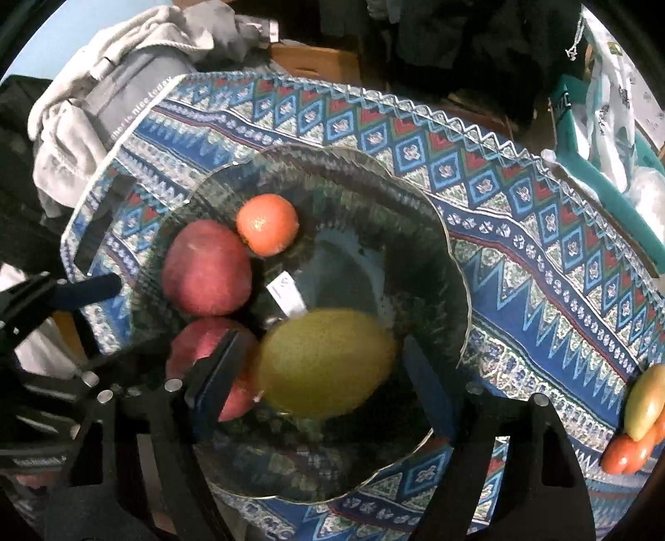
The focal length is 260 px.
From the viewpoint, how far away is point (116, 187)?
284mm

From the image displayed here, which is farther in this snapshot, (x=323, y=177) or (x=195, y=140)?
(x=195, y=140)

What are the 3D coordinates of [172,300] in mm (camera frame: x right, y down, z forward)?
(-111, 23, 167)

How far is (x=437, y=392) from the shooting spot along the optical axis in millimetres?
73

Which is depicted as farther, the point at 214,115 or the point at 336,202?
the point at 214,115

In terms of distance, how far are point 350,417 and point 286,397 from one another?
0.057m

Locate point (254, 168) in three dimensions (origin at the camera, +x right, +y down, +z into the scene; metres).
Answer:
(-0.065, -0.098, 0.230)

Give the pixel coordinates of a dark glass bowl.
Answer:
(453, 266)

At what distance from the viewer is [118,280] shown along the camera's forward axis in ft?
0.455

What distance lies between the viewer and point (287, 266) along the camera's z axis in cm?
20.1

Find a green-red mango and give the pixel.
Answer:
(646, 399)

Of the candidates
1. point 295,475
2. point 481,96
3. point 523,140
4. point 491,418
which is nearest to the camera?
point 491,418

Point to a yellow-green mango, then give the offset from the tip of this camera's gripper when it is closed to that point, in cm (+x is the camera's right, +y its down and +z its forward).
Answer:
(326, 362), offset (0.1, 0.6, -1.7)

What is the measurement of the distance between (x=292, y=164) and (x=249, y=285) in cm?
12.3

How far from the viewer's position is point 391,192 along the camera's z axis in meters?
0.196

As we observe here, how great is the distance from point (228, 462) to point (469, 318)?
201mm

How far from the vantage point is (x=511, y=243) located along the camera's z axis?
14.1 centimetres

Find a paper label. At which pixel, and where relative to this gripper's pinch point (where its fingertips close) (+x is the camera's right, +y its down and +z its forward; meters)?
(287, 293), offset (-0.027, -0.018, 0.065)

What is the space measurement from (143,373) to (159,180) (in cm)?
26.6

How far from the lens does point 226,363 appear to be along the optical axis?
89 mm

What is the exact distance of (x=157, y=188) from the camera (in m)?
0.263
